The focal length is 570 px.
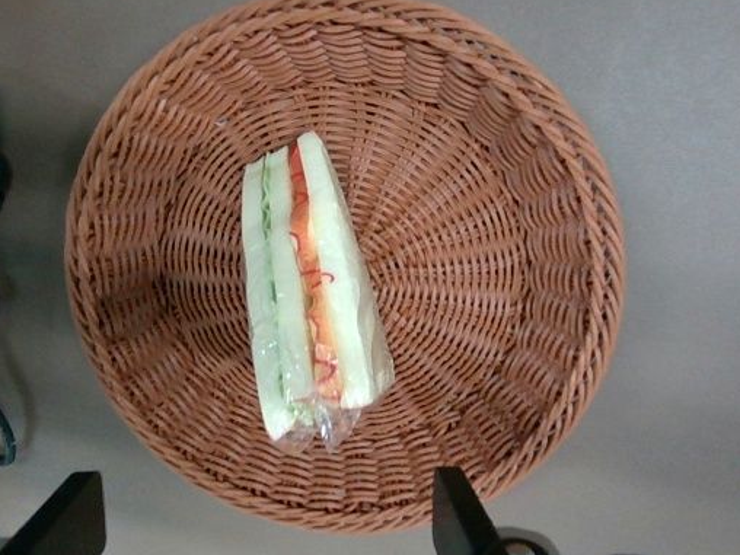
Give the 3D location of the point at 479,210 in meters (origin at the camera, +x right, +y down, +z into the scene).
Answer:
(0.060, -0.037, 0.318)

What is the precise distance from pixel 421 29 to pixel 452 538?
0.215 metres

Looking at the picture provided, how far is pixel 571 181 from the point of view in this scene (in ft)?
0.895

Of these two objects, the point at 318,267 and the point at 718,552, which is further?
the point at 718,552

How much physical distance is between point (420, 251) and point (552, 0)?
0.147 metres

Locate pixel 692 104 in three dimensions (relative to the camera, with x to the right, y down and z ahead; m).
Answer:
(0.171, -0.092, 0.311)

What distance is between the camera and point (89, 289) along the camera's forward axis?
0.303 m

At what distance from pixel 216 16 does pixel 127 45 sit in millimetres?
91

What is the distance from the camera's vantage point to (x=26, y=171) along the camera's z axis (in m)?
0.347

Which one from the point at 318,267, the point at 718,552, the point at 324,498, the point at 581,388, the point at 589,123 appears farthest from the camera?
the point at 718,552

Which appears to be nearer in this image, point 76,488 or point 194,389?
point 76,488

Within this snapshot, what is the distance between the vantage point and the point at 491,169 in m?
0.315

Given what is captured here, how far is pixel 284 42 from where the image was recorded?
278mm

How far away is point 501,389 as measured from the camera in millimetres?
340

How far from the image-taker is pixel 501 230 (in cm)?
32.1

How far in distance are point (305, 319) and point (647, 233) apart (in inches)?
8.21

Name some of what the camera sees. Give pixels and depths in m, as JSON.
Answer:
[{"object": "basket", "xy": [512, 229], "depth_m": 0.323}, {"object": "wrapped sandwich", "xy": [309, 309], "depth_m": 0.251}]

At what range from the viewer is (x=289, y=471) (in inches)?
13.83
